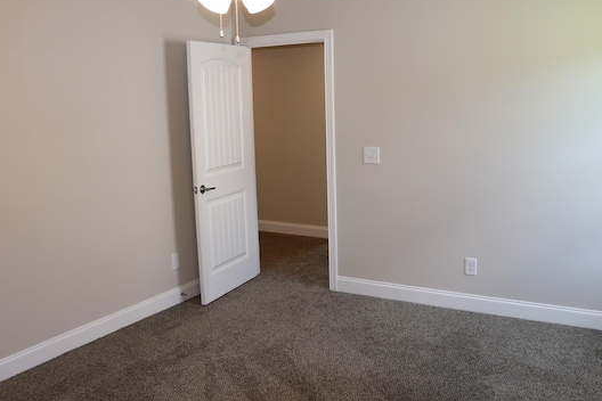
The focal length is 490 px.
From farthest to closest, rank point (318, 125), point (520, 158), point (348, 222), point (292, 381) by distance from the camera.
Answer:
point (318, 125)
point (348, 222)
point (520, 158)
point (292, 381)

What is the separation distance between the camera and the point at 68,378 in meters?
2.91

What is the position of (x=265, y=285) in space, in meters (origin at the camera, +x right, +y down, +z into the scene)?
(-0.31, 0.73, 4.26)

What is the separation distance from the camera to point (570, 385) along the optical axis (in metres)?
2.62

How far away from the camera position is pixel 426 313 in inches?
142

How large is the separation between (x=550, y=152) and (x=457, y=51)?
0.93 meters

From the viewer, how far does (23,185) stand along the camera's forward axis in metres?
2.92

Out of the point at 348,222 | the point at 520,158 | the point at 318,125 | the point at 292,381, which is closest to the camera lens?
the point at 292,381

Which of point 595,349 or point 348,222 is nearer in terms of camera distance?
point 595,349

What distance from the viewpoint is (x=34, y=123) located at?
9.66ft

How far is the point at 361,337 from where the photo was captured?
3.26 metres

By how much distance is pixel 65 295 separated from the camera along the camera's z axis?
126 inches

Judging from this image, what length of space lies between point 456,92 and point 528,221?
103 centimetres

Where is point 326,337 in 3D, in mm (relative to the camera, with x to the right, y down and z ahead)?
(172, 914, 3281)

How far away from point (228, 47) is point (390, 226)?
1.91m

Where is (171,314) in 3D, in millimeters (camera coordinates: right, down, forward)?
(-967, 857, 3733)

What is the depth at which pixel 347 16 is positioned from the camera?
12.1ft

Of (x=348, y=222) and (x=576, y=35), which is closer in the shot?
(x=576, y=35)

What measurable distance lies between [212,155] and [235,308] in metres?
1.19

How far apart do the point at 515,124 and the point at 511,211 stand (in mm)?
601

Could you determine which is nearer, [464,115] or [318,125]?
[464,115]

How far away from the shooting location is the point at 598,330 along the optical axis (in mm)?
3210

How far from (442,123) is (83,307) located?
9.08ft
